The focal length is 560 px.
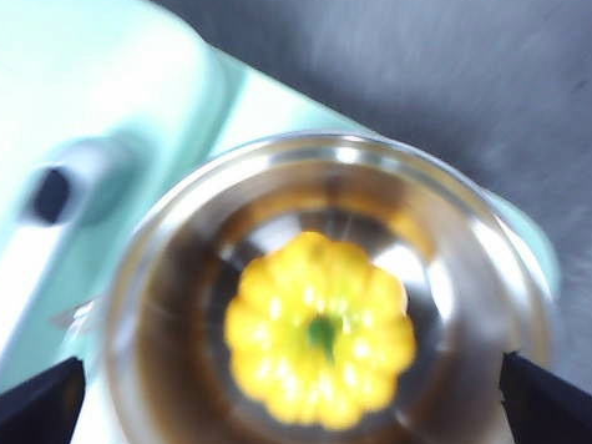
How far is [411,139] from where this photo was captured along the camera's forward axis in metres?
0.315

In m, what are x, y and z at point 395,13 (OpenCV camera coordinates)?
(0.054, -0.114, 0.313)

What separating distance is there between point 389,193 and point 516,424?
3.72 inches

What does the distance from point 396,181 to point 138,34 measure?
4.46 inches

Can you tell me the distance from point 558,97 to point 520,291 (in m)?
0.177

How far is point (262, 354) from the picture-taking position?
21.7cm

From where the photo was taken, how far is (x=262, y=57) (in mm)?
317

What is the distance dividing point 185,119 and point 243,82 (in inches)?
1.13

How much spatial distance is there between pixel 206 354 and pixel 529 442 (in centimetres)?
13.8

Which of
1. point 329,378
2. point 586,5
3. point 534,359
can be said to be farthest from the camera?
point 586,5

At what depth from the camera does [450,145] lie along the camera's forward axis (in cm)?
31.3

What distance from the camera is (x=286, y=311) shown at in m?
0.212

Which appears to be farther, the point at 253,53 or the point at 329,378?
the point at 253,53

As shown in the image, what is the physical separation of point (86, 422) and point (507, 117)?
10.62 inches

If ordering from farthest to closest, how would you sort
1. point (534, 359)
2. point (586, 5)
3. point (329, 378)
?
1. point (586, 5)
2. point (329, 378)
3. point (534, 359)

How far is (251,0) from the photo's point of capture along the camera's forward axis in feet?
1.034

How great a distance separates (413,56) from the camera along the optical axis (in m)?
0.313

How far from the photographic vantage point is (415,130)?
1.031ft

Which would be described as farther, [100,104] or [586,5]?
[586,5]

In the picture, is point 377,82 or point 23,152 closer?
point 23,152

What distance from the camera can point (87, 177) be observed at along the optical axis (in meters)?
0.194

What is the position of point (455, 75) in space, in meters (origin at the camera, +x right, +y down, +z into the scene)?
(0.087, -0.080, 0.312)

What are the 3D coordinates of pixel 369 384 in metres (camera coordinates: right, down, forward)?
(0.028, 0.062, 0.212)
